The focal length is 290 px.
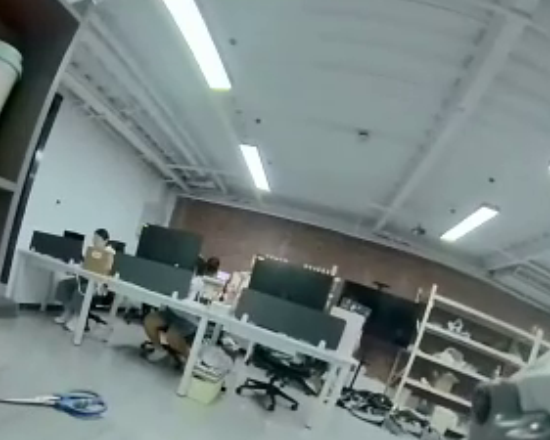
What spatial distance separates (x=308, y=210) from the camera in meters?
5.191

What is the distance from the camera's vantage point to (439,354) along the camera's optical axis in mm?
4186

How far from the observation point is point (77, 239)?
258.3cm

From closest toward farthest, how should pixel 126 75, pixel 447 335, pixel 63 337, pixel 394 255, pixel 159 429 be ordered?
pixel 159 429 < pixel 63 337 < pixel 126 75 < pixel 447 335 < pixel 394 255

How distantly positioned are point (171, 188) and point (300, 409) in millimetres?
4265

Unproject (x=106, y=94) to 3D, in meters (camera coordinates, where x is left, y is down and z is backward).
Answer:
(1.929, -1.692, -3.393)

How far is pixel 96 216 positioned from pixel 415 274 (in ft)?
16.493

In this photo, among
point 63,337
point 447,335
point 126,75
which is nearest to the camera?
point 63,337

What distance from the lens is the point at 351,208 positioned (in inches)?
195.42

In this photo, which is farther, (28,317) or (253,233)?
(253,233)

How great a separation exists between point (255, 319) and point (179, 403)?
0.896m

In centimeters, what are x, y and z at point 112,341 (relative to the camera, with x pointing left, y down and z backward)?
(180.8, 131.0, -279.5)

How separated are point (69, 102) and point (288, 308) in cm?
353.4

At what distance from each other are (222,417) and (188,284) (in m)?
1.118

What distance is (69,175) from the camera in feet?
10.898

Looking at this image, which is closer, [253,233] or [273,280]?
[273,280]

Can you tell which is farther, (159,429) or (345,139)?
(345,139)

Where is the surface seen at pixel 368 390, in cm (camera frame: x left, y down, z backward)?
(-152.0, 235.2, -397.7)

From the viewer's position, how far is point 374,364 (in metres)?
4.460

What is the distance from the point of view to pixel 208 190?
541.6cm

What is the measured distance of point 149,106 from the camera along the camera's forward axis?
3329mm

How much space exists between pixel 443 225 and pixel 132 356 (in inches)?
183.15

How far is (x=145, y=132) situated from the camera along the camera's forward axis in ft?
13.454
